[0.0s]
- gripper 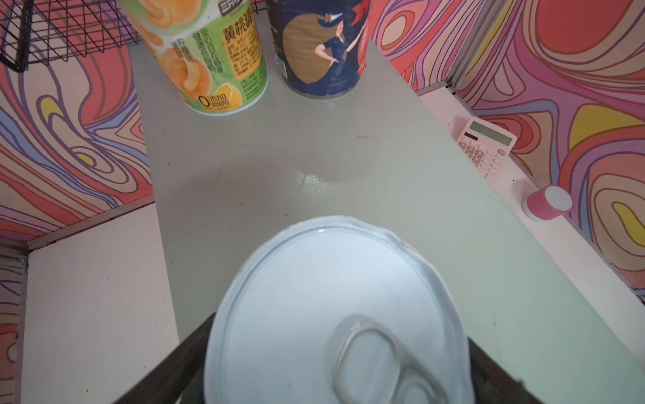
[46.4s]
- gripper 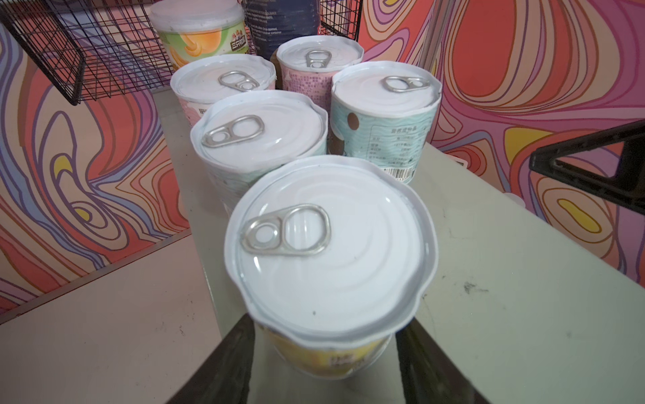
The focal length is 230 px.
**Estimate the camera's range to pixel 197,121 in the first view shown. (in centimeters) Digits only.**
17.6

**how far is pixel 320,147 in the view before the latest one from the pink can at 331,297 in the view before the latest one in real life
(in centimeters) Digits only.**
10.8

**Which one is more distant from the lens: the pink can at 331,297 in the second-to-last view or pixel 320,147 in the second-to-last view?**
pixel 320,147 in the second-to-last view

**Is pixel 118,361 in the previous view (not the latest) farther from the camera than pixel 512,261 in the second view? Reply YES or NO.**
YES

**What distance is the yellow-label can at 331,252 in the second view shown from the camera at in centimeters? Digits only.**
7.8

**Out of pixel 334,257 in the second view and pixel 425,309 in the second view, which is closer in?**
pixel 334,257 in the second view

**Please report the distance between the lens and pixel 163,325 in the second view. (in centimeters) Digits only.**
44.1

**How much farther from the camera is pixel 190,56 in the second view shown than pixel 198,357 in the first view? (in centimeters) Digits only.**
11.7

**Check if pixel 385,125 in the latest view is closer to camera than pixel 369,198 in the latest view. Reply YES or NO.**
NO

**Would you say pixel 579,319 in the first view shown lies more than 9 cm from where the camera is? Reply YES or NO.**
YES

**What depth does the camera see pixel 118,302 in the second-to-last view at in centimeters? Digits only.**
44.8

